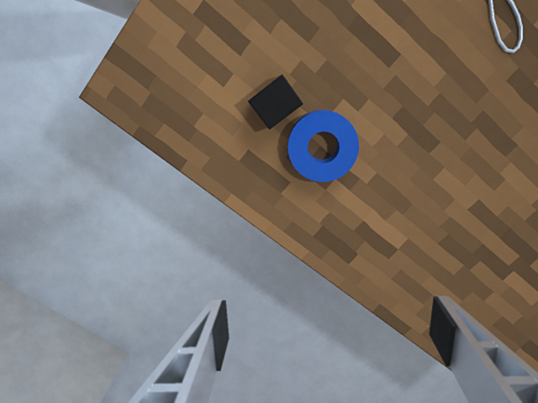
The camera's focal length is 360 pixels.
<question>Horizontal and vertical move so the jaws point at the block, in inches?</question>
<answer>Left by 1.2 in / up by 2.2 in</answer>
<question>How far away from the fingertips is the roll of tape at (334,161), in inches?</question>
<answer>10.3 in</answer>
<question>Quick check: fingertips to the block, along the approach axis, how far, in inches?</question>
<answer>9.8 in</answer>
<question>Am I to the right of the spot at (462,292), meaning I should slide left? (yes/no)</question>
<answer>No</answer>
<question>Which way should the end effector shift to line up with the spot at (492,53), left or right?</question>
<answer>Right</answer>
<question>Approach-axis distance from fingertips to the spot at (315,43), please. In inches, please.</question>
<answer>11.0 in</answer>
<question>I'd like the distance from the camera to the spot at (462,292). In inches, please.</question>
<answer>17.5 in</answer>
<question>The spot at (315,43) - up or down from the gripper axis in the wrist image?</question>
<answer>Up</answer>
